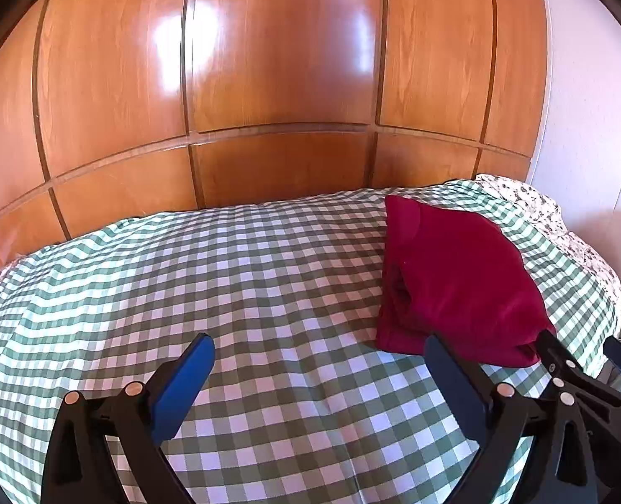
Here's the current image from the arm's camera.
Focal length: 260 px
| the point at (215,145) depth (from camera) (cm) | 48 |
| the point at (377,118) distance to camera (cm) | 52 |
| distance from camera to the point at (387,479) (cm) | 13 |
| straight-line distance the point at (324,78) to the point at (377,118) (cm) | 16 |
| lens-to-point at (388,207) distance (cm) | 35 |
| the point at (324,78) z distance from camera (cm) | 44 |
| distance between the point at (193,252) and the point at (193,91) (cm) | 32 |
